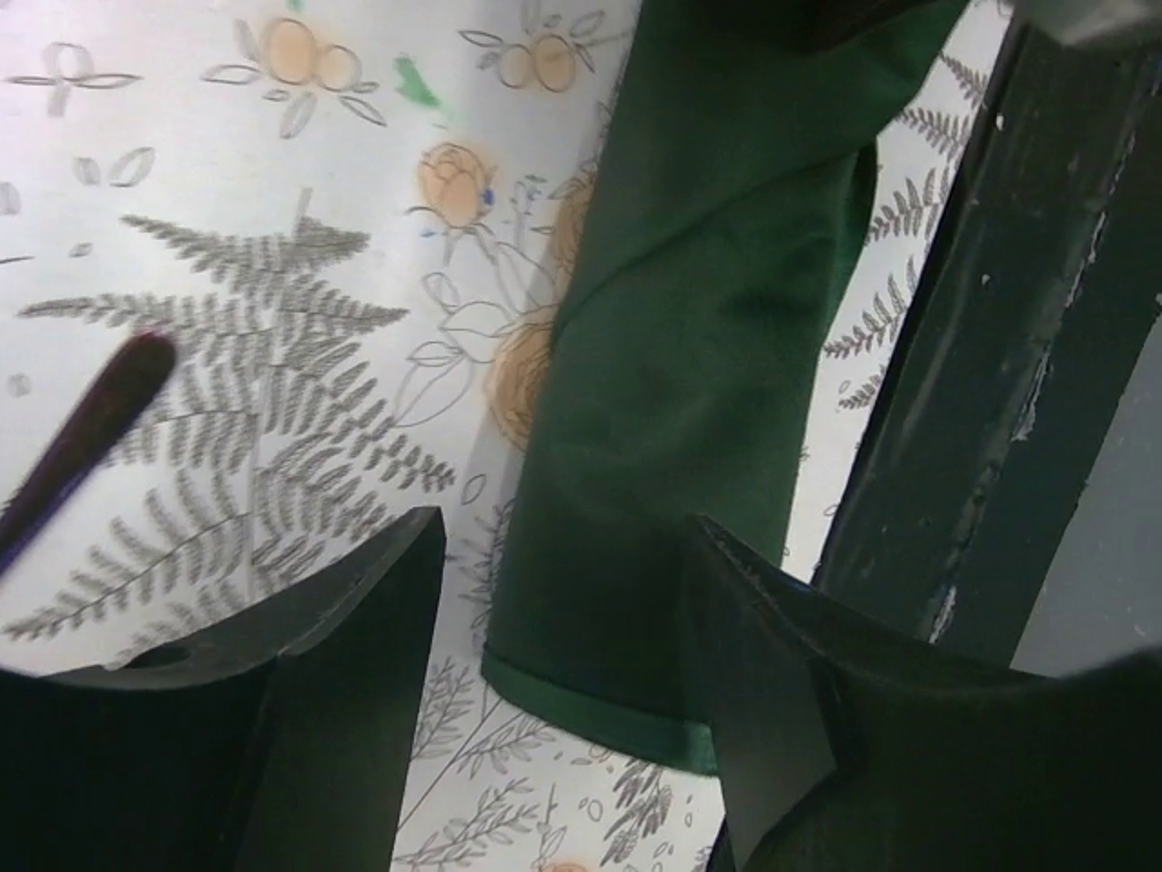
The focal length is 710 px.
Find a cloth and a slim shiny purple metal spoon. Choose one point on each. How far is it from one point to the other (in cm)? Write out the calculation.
Cloth: at (732, 208), depth: about 17.8 cm
Slim shiny purple metal spoon: at (135, 376), depth: about 15.5 cm
Difference in the image plane: about 14.3 cm
Depth difference = 17.8 - 15.5 = 2.3 cm
Distance = sqrt(difference in the image plane^2 + depth difference^2) = sqrt(14.3^2 + 2.3^2) = 14.5 cm
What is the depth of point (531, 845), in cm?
22.9
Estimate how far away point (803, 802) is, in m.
0.07
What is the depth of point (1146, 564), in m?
0.33
